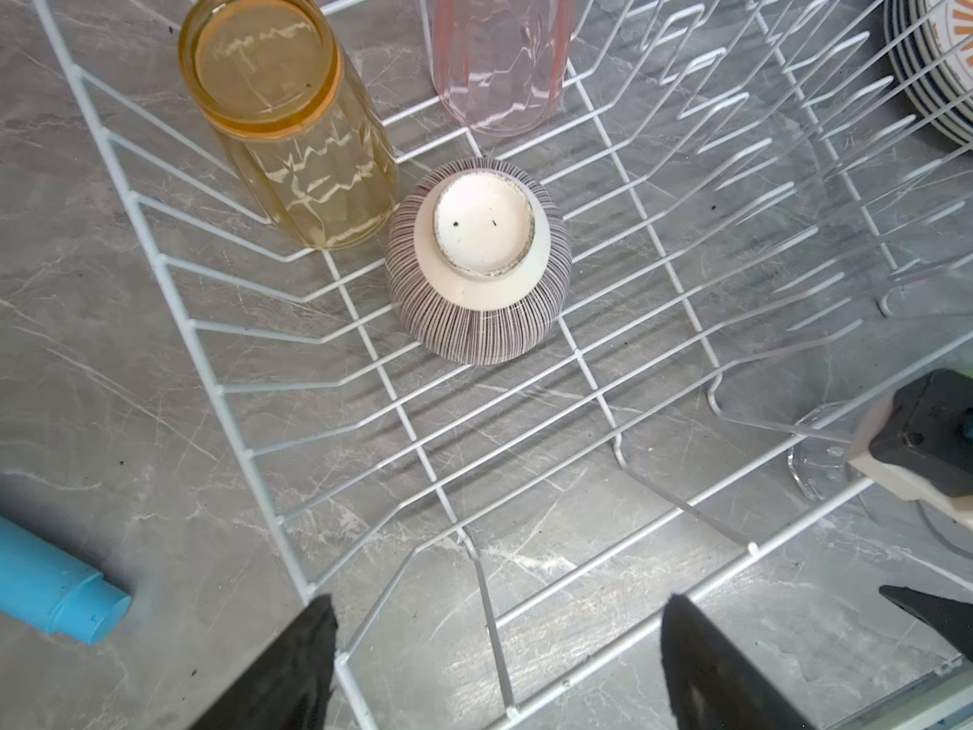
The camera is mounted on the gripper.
Someone directly behind the camera, looking where it looks, wants to face the dish rack at column 740, row 142. Should they turn left or right?
[A] left
[B] right
B
Panning which way, right or left, would carry the dish rack at column 740, row 142 out of view before it ever reaches the centre?
[A] right
[B] left
B
